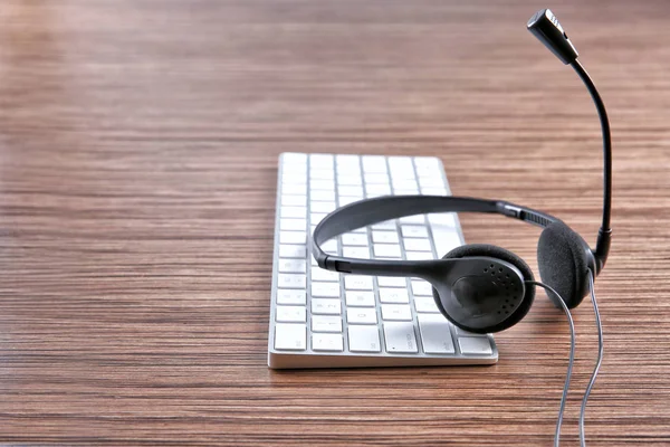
> Estimate how far the ear cushion near (x=509, y=259) lies from the microphone tip near (x=552, y=35) in the physical scene. Use cm. No need to be exact. Spell it out.
thirteen centimetres
> Confirm or deny: the ear cushion near (x=509, y=259) is wider than 7 centimetres. Yes or no?
no
> Is the microphone tip's width bigger than 3 centimetres? Yes or no?
no
> Could you tell me how long the microphone tip is in the real world? Use cm. No need to be exact. Spell it out.
three centimetres
